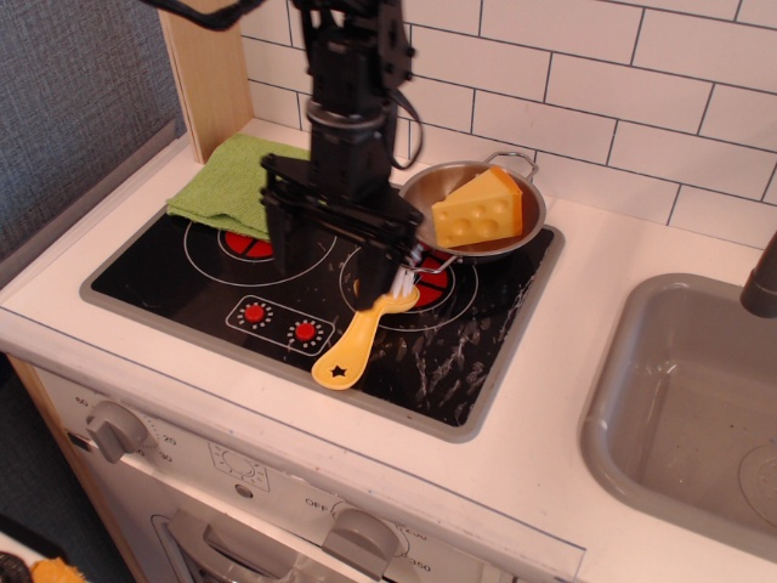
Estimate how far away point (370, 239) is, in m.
0.395
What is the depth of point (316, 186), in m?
0.395
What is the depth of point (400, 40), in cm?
35.2
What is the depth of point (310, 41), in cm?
35.7
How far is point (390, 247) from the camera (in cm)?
38.8
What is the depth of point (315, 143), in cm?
38.0
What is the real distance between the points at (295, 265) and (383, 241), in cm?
7.9
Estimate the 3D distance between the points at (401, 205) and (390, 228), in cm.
1.3
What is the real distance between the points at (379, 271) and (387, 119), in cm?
8.0
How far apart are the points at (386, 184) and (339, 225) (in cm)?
3.5
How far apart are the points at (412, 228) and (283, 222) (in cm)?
7.8
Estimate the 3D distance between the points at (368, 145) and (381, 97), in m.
0.027
